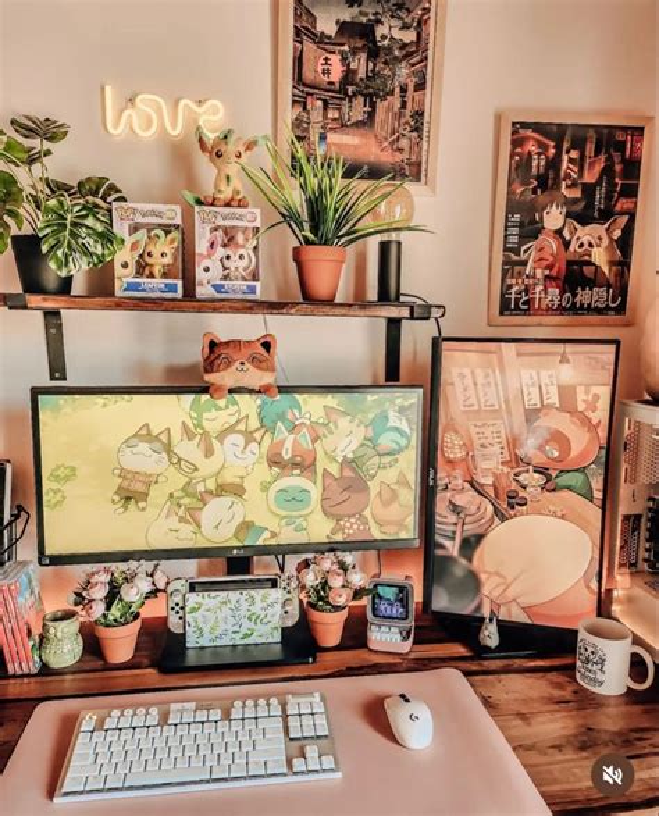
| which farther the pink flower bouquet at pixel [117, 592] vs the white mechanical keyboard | pink flower bouquet |
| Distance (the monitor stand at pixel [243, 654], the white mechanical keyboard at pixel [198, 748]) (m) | 0.27 |
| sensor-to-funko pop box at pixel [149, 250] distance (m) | 1.50 |
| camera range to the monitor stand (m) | 1.50 |
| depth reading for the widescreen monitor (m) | 1.55 |
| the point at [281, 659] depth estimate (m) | 1.48 |
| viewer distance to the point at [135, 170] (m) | 1.60 |
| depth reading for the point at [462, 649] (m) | 1.53 |
